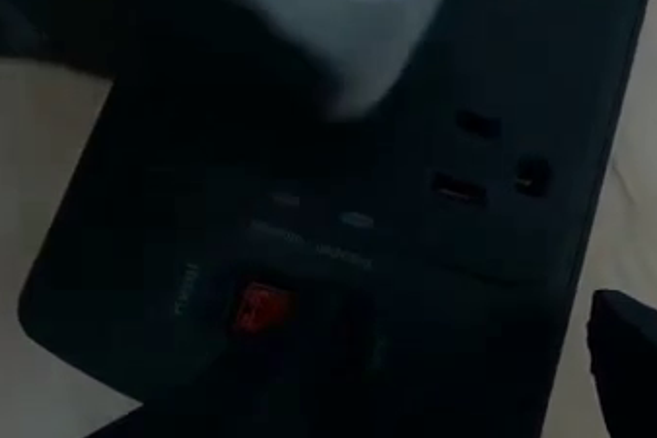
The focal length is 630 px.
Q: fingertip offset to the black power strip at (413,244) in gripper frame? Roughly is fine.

8 millimetres left; 15 millimetres up; 4 millimetres back

